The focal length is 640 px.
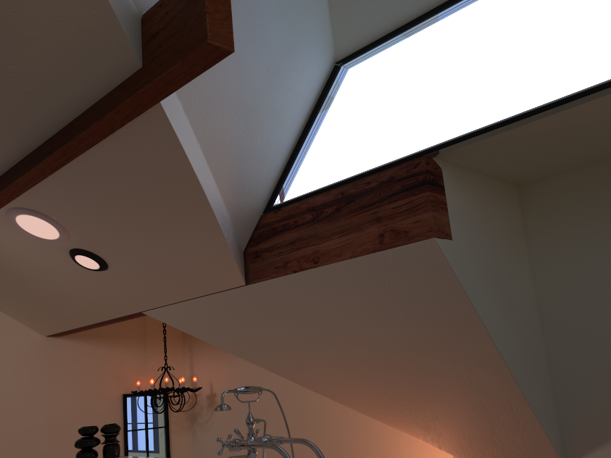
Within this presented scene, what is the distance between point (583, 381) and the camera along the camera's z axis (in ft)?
9.52

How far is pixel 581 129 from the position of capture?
259cm

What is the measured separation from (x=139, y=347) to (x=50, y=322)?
1075 millimetres

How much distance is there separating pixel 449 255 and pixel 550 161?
0.72m

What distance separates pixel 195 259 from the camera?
3372 mm

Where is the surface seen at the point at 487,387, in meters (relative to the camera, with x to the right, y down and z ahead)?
(0.83, 0.72, 2.90)

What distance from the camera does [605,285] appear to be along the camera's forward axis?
289 centimetres

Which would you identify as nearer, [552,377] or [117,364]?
[552,377]

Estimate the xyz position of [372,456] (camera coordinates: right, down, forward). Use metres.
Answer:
(0.47, 1.57, 4.37)

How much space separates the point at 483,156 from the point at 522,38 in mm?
502

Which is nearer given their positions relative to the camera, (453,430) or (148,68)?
(148,68)

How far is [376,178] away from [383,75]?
504 mm

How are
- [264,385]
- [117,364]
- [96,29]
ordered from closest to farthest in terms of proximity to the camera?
1. [96,29]
2. [264,385]
3. [117,364]

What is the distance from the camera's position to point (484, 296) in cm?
278

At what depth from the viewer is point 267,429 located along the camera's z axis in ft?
16.9

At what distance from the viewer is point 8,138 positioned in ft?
9.35

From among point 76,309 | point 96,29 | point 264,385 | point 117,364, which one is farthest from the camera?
point 117,364

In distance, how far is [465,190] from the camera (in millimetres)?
2901

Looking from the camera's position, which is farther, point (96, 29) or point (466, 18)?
point (466, 18)

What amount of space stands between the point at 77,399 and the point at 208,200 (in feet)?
10.4

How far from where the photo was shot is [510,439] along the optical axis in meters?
3.00

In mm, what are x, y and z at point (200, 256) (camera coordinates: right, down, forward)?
(-547, 146, 3331)

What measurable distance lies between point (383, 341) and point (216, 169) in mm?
1148
